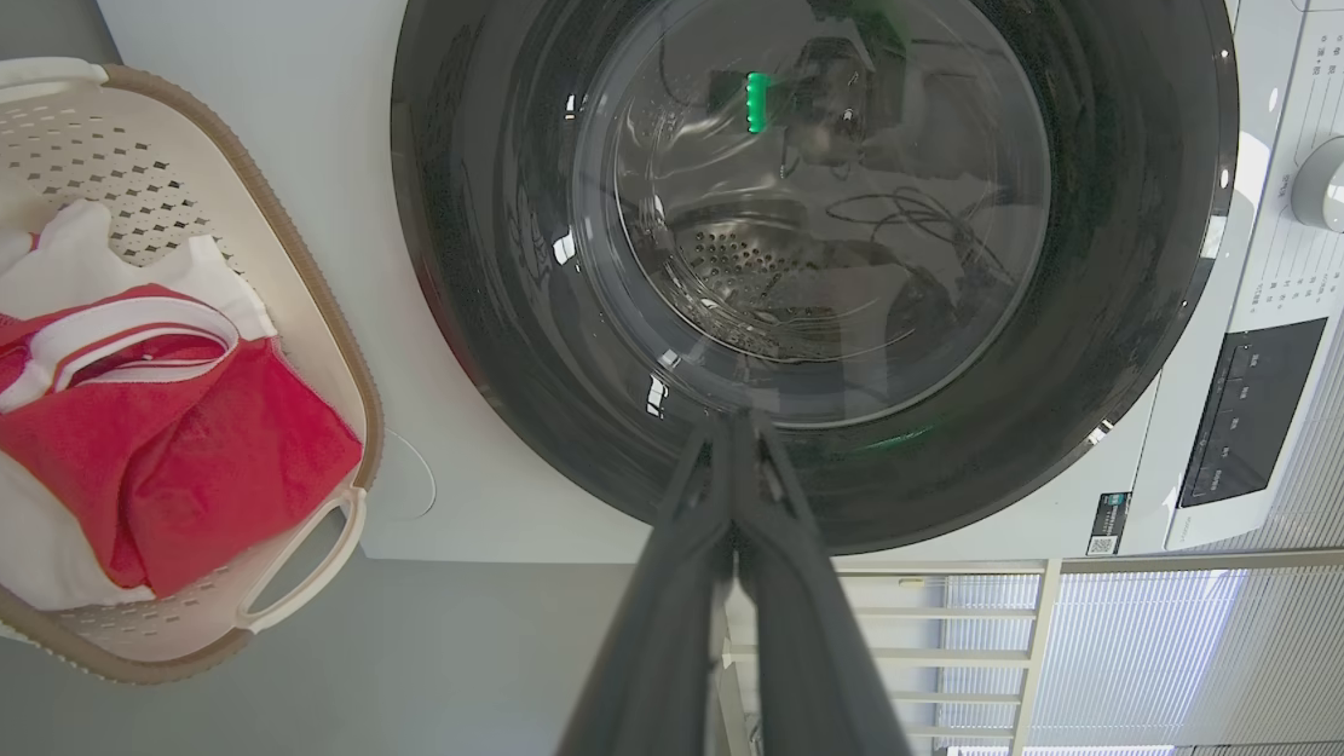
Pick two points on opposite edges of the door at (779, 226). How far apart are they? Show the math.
True size ≈ 42.5 cm
Edge pixels: (420, 226), (1209, 226)
Size in the image = 1209 - 420 = 789 px
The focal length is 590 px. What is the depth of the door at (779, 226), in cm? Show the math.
Depth = focal length * true size / size in the image = 590 * 42.5 / 789 = 31.8 cm
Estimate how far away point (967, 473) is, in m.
0.383
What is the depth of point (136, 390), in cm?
26.2
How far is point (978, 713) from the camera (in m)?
1.489
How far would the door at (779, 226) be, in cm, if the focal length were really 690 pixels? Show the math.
Depth = focal length * true size / size in the image = 690 * 42.5 / 789 = 37.2 cm
